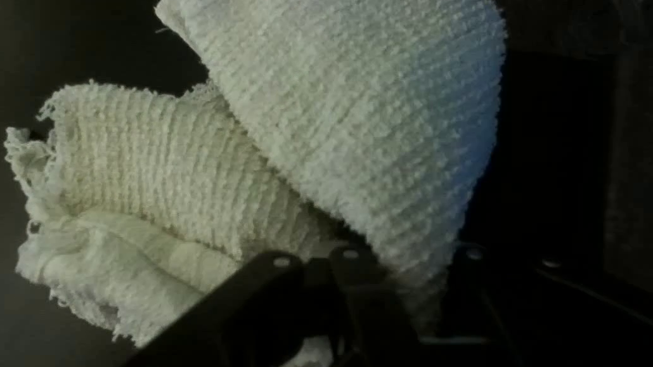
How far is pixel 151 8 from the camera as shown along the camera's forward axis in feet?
0.69

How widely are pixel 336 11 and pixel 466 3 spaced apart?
0.127 ft

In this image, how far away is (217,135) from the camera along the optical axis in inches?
5.92

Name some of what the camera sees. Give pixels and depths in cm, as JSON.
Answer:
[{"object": "towel", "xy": [356, 84], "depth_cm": 13.2}]

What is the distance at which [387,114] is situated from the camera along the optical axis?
0.421ft

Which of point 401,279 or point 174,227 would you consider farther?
point 174,227

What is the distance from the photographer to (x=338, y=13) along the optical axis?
0.14m

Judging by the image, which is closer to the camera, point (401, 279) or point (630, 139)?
point (401, 279)

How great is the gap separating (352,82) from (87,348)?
16.2 cm

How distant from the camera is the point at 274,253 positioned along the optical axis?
0.414 ft

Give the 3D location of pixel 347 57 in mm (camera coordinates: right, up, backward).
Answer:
(6, 36, -133)

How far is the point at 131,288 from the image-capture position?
15.0 centimetres

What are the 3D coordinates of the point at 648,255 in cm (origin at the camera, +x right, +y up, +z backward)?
(11.4, -2.5, -17.3)

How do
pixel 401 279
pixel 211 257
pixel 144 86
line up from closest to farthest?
pixel 401 279 < pixel 211 257 < pixel 144 86

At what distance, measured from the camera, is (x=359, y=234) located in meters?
0.13

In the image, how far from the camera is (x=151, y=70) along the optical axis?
0.20 metres

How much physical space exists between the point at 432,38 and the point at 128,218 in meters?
0.12

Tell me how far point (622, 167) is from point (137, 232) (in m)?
0.18
